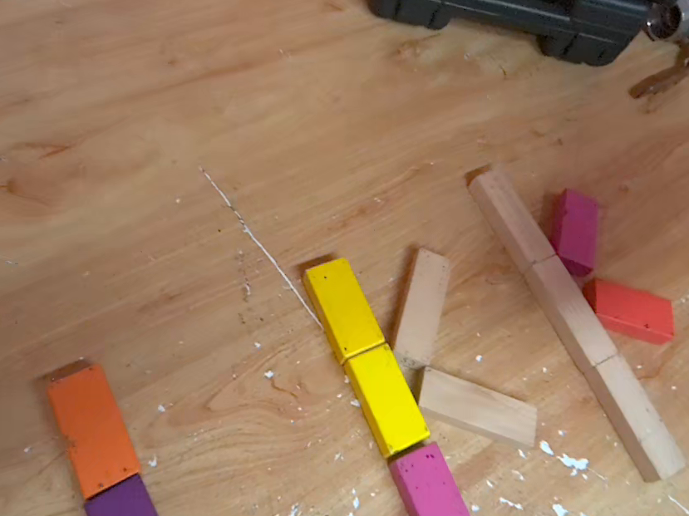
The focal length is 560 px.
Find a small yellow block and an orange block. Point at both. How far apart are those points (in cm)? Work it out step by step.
Small yellow block: pixel (381, 388), depth ≈ 33.4 cm
Orange block: pixel (104, 457), depth ≈ 28.8 cm
Gap across the image ≈ 15.0 cm
Depth gap = 33.4 − 28.8 = 4.6 cm
Total distance = √(gap across the image² + depth gap²) = √(15.0² + 4.6²) = 15.7 cm
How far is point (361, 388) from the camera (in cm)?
33.2
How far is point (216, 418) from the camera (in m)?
0.320
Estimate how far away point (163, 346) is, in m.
0.331
